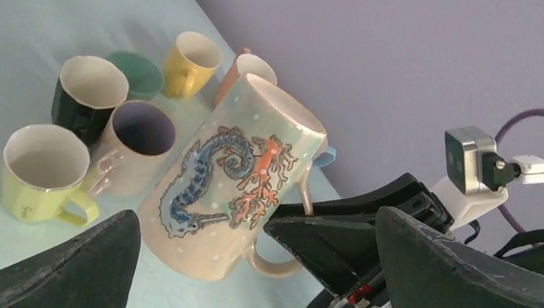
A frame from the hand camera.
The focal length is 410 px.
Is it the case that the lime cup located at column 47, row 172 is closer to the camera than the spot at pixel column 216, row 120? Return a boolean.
false

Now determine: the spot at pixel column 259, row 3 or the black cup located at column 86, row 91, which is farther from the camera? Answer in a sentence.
Of the spot at pixel column 259, row 3 and the black cup located at column 86, row 91, the one with the larger depth is the spot at pixel column 259, row 3.

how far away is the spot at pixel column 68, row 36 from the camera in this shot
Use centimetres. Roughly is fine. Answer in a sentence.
The camera is separated from the spot at pixel column 68, row 36 by 67 centimetres.

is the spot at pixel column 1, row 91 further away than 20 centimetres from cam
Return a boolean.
true

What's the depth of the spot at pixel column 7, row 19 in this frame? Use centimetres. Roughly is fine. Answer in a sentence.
The depth of the spot at pixel column 7, row 19 is 62 centimetres.

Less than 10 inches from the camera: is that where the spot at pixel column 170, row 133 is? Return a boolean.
false

